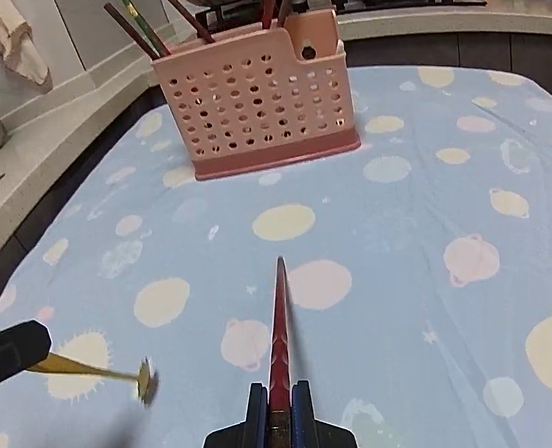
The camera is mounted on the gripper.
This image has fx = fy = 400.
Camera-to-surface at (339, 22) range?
736 millimetres.
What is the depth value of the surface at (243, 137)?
412 millimetres.
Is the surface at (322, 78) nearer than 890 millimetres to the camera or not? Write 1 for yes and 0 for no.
1
